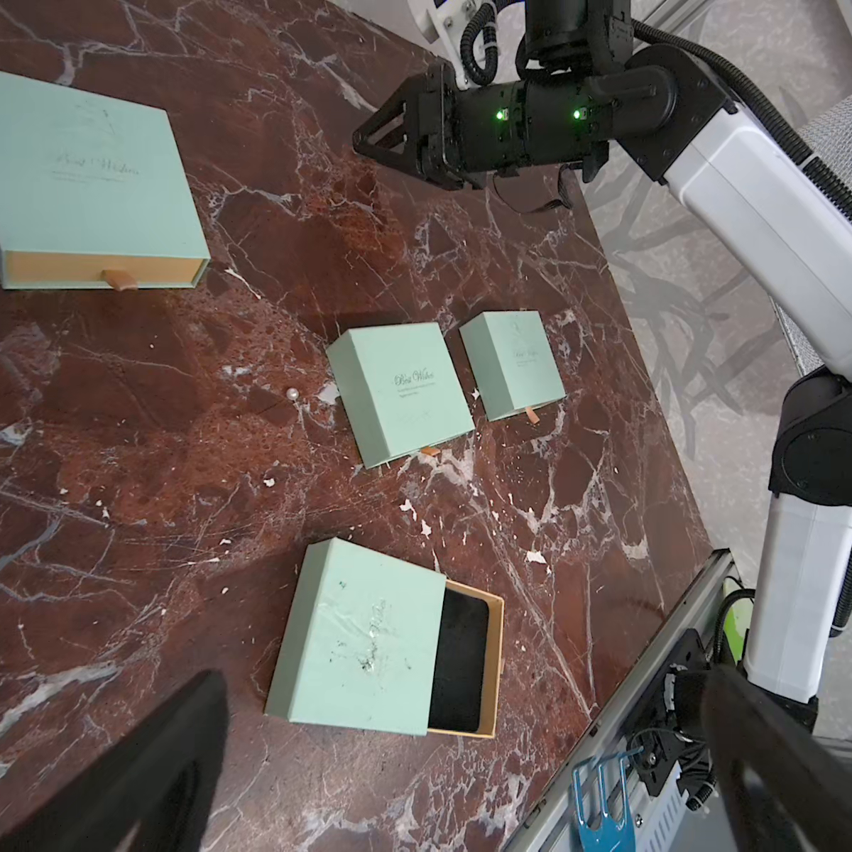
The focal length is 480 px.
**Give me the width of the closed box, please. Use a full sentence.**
The true width of the closed box is 9.4 cm.

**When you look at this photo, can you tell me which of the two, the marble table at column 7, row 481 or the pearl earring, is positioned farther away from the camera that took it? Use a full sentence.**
Measured from the camera, the farther of the marble table and the pearl earring is the pearl earring.

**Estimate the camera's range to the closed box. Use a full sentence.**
From the lens, the closed box is about 35.1 cm away.

